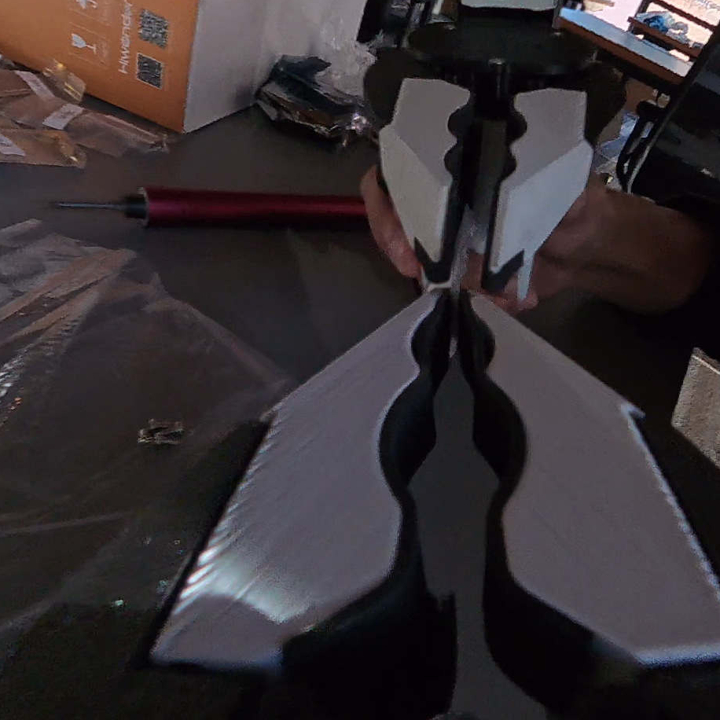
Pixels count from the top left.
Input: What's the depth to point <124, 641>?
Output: 70 millimeters, roughly.
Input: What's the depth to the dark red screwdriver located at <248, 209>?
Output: 347 millimeters, roughly.
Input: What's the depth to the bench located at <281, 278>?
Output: 330 millimeters, roughly.
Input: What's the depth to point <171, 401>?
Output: 248 millimeters, roughly.
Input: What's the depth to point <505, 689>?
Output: 192 millimeters, roughly.
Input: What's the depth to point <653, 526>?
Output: 73 millimeters, roughly.
